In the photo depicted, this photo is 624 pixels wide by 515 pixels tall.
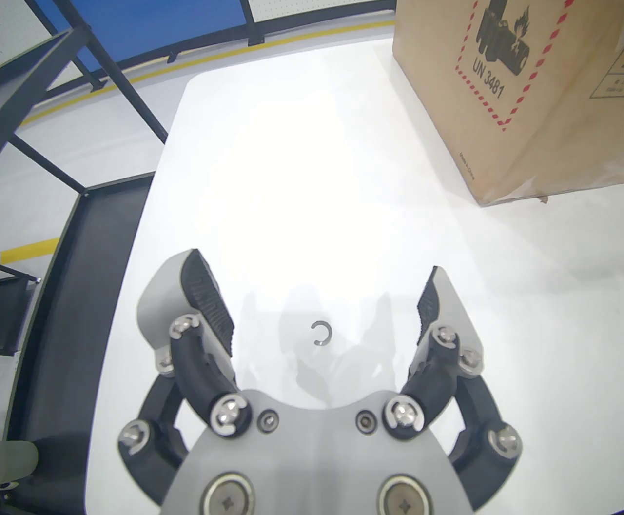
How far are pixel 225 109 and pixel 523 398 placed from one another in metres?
0.460

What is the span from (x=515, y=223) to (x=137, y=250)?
38.2 cm

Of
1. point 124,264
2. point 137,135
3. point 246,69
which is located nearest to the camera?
point 246,69

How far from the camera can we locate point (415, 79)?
290 mm

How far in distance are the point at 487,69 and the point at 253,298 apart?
0.877 feet

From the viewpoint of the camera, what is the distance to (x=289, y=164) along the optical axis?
0.275m

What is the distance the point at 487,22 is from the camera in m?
0.150

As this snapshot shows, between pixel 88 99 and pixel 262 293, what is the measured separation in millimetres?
2751

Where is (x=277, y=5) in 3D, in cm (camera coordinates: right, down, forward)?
(-31.4, -188.3, 160.8)

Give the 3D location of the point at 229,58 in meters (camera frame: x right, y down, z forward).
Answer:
(-0.692, -1.542, 1.725)

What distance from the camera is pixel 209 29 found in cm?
168.8

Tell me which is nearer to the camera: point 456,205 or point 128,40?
point 456,205

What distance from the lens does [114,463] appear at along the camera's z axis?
16.9 centimetres

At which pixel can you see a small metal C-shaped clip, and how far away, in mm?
(323, 335), 192 mm

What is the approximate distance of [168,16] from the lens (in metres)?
1.567

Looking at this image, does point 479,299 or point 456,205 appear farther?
point 456,205

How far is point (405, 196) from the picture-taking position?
23.6cm

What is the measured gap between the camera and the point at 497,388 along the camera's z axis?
0.157 metres

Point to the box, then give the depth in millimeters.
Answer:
(512,88), 149 millimeters
